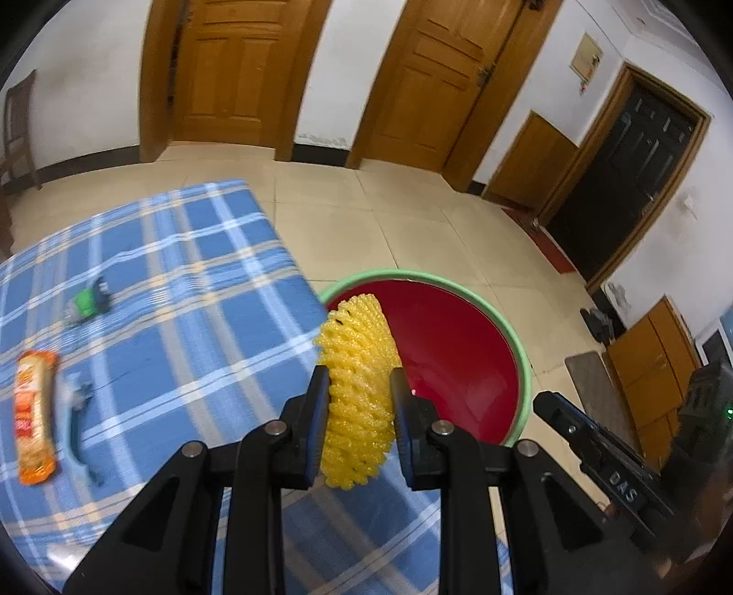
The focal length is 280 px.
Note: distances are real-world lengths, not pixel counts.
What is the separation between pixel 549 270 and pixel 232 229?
2.06 meters

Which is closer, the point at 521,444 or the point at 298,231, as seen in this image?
the point at 521,444

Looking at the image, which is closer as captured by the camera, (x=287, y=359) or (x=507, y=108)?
(x=287, y=359)

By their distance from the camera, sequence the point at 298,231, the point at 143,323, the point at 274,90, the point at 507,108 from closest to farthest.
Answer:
the point at 143,323, the point at 298,231, the point at 274,90, the point at 507,108

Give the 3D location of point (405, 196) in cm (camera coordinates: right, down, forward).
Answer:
(25.9, -65.5, 163.3)

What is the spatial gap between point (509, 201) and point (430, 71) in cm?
132.2

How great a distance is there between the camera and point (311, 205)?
1.28 m

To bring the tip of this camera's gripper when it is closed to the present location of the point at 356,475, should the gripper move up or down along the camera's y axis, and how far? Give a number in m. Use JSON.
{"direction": "down", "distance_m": 0.031}

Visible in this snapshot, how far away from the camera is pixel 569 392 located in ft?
3.28

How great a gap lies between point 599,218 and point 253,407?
2725 millimetres

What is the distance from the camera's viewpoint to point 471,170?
73.64 inches

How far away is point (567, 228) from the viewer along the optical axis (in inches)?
80.50

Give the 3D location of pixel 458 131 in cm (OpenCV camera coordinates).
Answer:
(74.2, -134.1, 181.8)

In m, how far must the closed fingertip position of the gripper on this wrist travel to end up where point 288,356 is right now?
0.08

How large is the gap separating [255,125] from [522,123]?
1.87 meters

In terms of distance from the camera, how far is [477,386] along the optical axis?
329 mm

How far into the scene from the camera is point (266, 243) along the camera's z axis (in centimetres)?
25.1

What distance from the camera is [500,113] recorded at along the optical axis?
146.3cm

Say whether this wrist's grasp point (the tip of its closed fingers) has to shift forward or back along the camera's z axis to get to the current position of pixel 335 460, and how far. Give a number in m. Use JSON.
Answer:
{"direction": "back", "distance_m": 0.037}

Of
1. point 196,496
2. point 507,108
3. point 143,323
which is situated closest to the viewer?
point 196,496

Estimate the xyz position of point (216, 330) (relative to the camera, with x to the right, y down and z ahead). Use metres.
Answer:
(-0.106, 0.020, 0.183)

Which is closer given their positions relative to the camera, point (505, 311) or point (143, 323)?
point (143, 323)

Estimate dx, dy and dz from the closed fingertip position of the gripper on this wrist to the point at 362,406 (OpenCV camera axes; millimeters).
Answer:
(0, 4, -30)

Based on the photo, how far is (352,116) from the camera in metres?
1.38

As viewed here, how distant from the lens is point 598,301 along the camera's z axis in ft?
5.45

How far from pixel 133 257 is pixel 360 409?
245 mm

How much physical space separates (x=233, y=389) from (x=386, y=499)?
0.12 m
